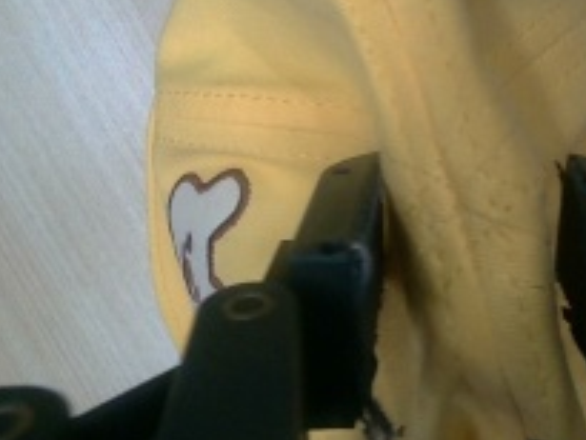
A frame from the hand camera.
The depth at the spot at pixel [395, 98] is 0.084 m.
Measured from the camera, the closer of the spot at pixel [121, 290] and the spot at pixel [538, 372] is the spot at pixel [538, 372].
Of the two, the spot at pixel [75, 238] and the spot at pixel [421, 52], the one nearest the camera is the spot at pixel [421, 52].
